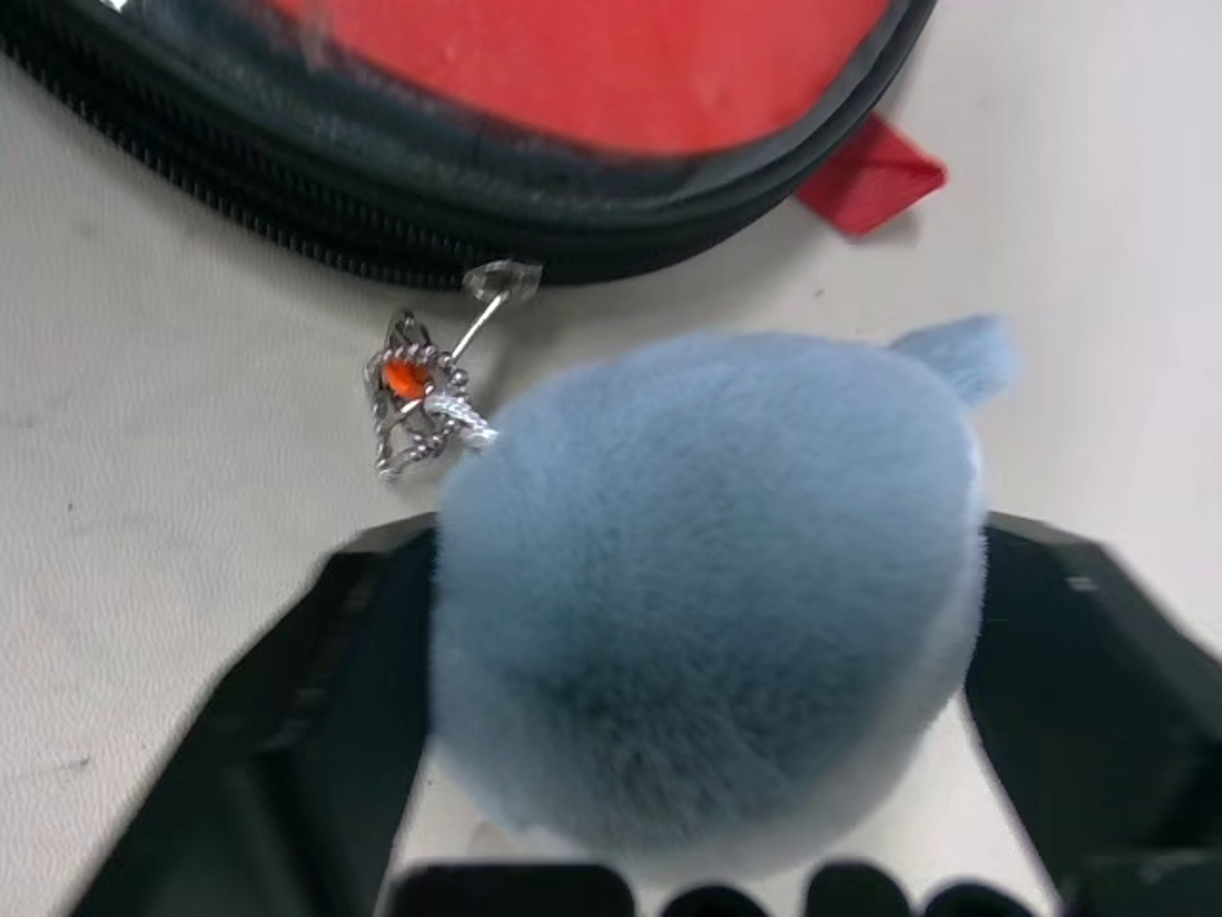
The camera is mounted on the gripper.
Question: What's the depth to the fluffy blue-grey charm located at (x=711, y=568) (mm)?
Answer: Seen from the camera, the fluffy blue-grey charm located at (x=711, y=568) lies at a depth of 79 mm.

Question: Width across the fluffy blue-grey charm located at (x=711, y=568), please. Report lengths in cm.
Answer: Edge to edge, the fluffy blue-grey charm located at (x=711, y=568) spans 6.0 cm.

